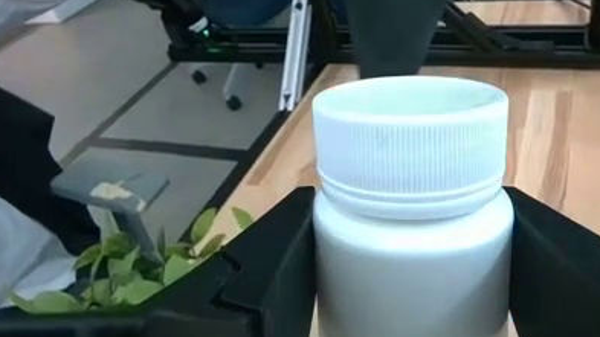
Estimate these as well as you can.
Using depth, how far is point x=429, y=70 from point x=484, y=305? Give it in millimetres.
Around 553 mm.
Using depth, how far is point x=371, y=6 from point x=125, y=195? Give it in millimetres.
Around 889 mm.
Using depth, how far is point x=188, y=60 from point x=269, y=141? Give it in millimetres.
Around 287 mm.
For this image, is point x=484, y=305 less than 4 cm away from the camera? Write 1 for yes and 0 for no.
0
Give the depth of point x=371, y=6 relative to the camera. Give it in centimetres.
Around 12.3 cm.
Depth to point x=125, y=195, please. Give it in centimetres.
Around 94.5 cm.
